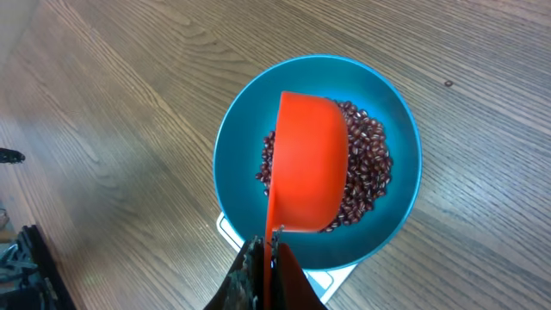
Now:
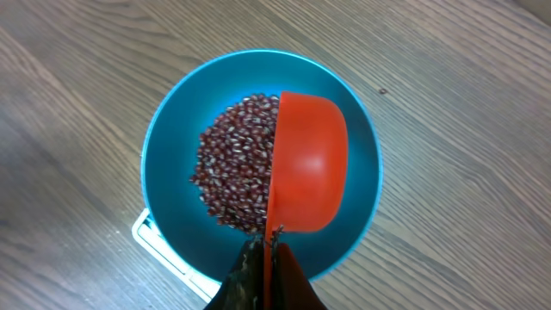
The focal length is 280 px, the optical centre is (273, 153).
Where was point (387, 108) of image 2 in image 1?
[456, 101]
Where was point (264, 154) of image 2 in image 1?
hidden
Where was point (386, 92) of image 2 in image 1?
[452, 84]
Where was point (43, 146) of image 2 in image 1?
[159, 157]
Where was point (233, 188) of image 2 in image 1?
hidden
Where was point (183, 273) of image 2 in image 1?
hidden
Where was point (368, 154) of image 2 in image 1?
[411, 141]
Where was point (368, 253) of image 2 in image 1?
[441, 258]
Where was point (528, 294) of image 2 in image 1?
out of view
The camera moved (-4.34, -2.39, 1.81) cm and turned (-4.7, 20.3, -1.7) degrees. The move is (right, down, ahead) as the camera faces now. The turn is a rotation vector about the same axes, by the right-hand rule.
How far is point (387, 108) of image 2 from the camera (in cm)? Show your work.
Match in image 1: (456, 101)
Lens distortion: small
Without the rotation = (456, 101) rotated by (4.7, -20.3, 1.7) degrees = (340, 89)
Disparity in x = 340 − 387 = -47 px
Pixels from centre = 340 − 273 = 67 px
Depth = (focal length × move right − pixels from centre × move ahead) / disparity = (280 × (-4.34) − 67 × 1.81) / (-47) = (-1215.2 − 121.27) / (-47) = -1336.47 / (-47) = 28.4 cm
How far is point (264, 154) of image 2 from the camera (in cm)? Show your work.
Match in image 1: hidden, so can't triangulate
Estimated depth ≈ 23.4 cm
